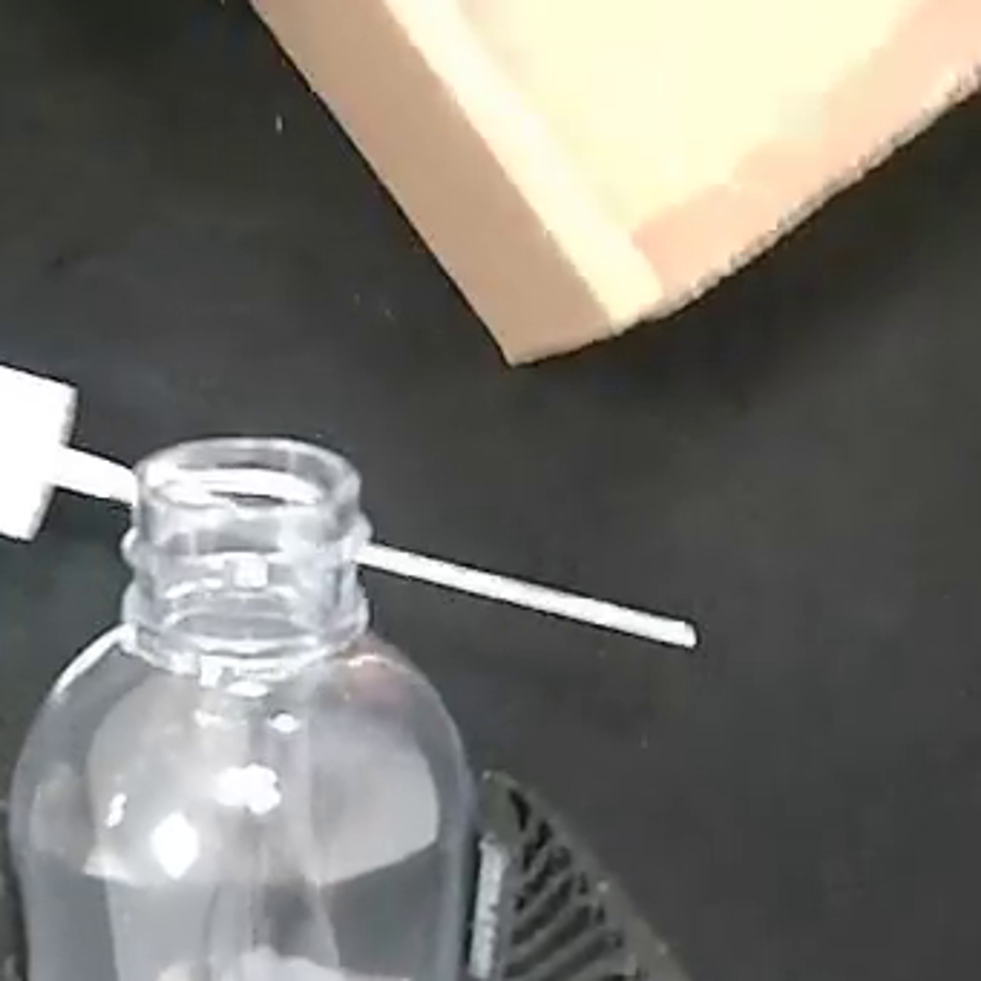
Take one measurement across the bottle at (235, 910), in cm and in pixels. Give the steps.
True size ~ 4.1 cm
Edge pixels: (24, 910), (464, 910)
Apparent size = 464 - 24 = 440 px
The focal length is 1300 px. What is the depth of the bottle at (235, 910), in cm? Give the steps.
Distance = focal length * true size / apparent size = 1300 * 4.1 / 440 = 12.1 cm
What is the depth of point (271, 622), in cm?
11.8
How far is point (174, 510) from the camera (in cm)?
11.9
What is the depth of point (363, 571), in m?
0.203
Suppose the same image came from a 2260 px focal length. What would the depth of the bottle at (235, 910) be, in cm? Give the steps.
Distance = focal length * true size / apparent size = 2260 * 4.1 / 440 = 21.1 cm
